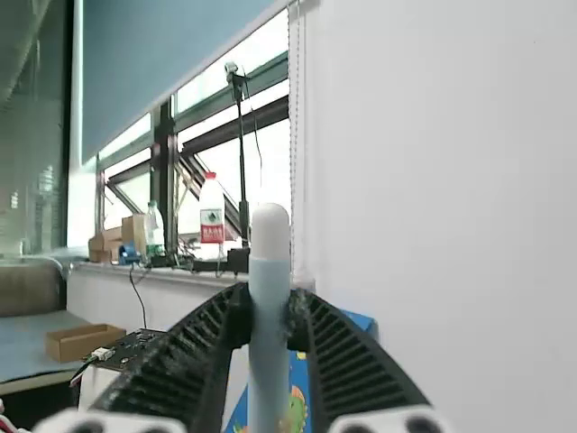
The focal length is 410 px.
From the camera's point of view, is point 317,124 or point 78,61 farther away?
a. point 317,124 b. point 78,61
b.
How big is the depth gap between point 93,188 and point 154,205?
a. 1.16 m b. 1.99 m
a.
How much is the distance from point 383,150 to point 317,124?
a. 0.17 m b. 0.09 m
a.
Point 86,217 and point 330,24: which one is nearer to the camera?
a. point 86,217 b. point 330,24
b.
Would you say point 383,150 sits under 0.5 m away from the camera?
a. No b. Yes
a.
